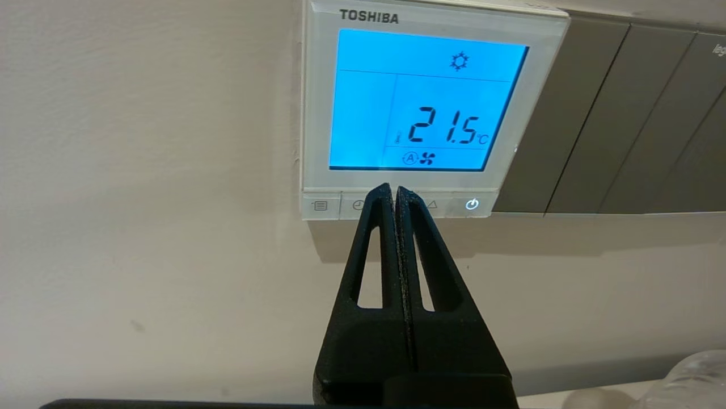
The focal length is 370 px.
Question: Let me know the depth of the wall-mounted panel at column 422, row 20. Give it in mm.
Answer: approx. 113 mm

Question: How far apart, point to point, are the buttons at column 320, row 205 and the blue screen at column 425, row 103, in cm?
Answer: approx. 5.7 cm

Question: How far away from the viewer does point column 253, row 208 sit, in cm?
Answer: approx. 16.7 cm

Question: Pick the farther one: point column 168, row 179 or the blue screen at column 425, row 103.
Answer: point column 168, row 179

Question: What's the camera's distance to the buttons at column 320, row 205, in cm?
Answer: approx. 14.9 cm

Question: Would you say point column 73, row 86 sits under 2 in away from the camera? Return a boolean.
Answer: false

